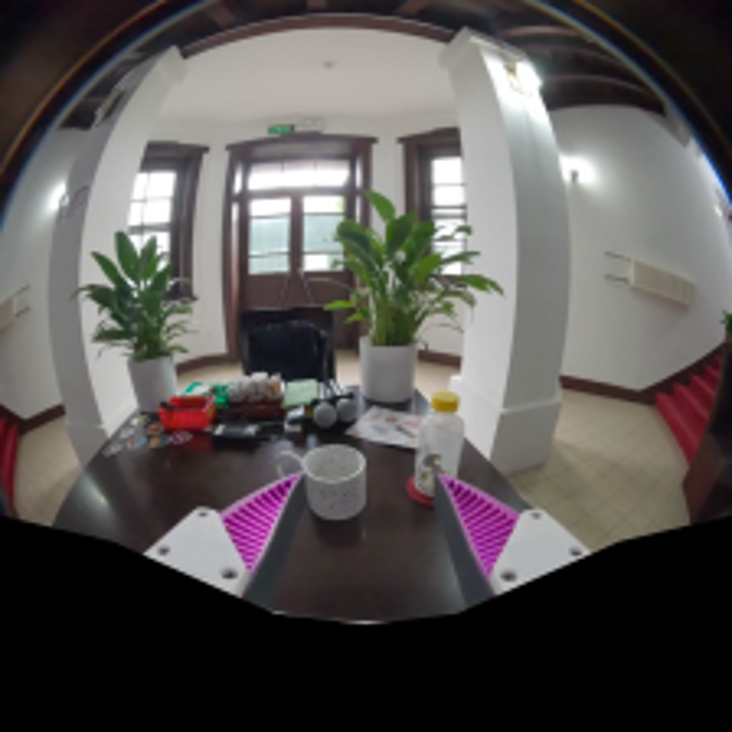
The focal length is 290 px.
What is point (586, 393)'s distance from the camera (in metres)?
2.41

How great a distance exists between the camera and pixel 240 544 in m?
0.08

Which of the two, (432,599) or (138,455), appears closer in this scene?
(432,599)

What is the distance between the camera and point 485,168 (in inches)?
44.28

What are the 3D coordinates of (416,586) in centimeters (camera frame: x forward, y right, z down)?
(25.7, 5.9, 26.2)

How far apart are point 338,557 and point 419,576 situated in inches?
4.25

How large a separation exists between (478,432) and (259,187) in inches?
150.35

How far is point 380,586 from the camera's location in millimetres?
261

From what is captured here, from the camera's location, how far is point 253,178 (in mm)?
3037

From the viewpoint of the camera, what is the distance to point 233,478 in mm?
447

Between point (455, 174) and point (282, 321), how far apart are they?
310.0 centimetres

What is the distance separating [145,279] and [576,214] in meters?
3.49

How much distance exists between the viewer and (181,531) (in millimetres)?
74

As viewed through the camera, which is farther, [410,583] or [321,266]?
[321,266]

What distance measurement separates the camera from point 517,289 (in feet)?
3.68

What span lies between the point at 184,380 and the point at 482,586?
3592mm

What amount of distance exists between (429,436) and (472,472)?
167mm

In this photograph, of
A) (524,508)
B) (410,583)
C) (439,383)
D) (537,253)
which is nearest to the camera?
(410,583)

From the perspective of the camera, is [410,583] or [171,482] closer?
[410,583]

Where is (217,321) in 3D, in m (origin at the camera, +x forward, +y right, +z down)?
(3.309, -1.933, -0.558)

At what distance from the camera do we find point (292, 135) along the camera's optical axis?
2.60 meters

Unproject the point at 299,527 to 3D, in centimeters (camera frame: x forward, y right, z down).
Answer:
(35.5, -9.8, 23.4)

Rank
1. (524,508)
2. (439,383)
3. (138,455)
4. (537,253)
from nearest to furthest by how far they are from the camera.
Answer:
(524,508)
(138,455)
(537,253)
(439,383)
